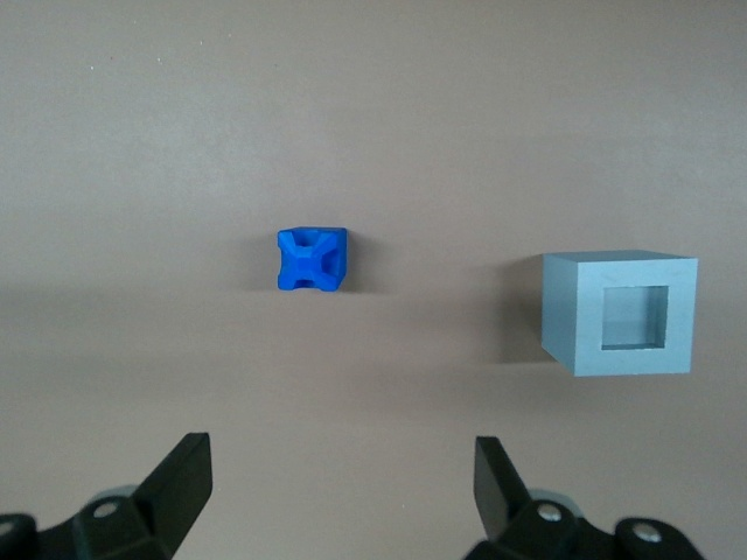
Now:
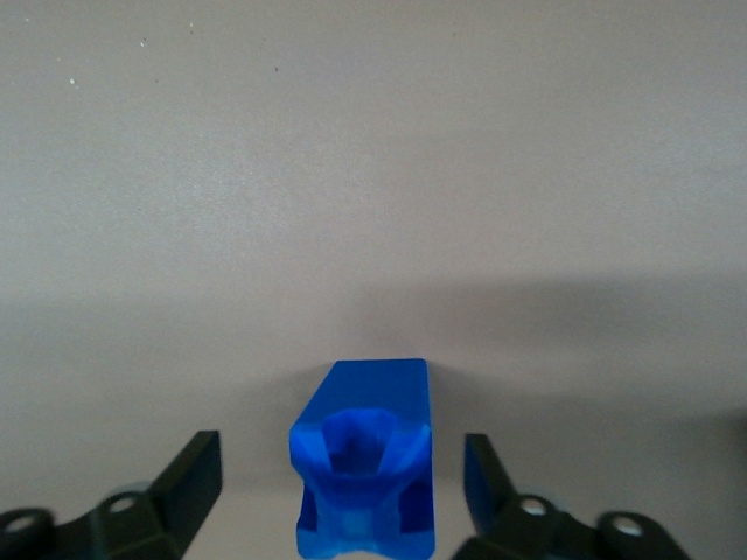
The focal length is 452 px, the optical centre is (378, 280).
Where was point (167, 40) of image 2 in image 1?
[213, 44]
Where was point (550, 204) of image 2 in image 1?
[412, 152]
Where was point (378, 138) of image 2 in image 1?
[326, 109]
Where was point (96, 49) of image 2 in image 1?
[171, 45]
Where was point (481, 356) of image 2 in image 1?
[373, 229]
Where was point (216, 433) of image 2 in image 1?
on the gripper
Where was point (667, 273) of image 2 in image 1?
[468, 192]
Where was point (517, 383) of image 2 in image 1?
[391, 245]
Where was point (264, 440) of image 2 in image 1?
[254, 270]
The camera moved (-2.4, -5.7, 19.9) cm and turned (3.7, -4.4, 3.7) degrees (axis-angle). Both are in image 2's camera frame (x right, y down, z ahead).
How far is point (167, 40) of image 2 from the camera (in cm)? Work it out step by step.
Match in image 1: (213, 44)
Lens distortion: small
Corrected for the turn = (213, 44) rotated by (-3.7, 4.4, -3.7) degrees = (243, 95)
Shift in x = 243 − 167 = 76 px
Pixels from centre = 243 − 378 = -135 px
Depth = (focal length × move right − pixels from centre × move ahead) / shift = (452 × (-2.4) − (-135) × 19.9) / 76 = (-1084.8 − (-2686.5)) / 76 = 1601.7 / 76 = 21.1 cm
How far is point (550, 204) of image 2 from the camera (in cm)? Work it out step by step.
Match in image 1: (412, 152)
Lens distortion: small
Corrected for the turn = (412, 152) rotated by (-3.7, 4.4, -3.7) degrees = (439, 179)
Shift in x = 439 − 550 = -111 px
Pixels from centre = 439 − 378 = 61 px
Depth = (focal length × move right − pixels from centre × move ahead) / shift = (452 × (-2.4) − 61 × 19.9) / (-111) = (-1084.8 − 1213.9) / (-111) = -2298.7 / (-111) = 20.7 cm
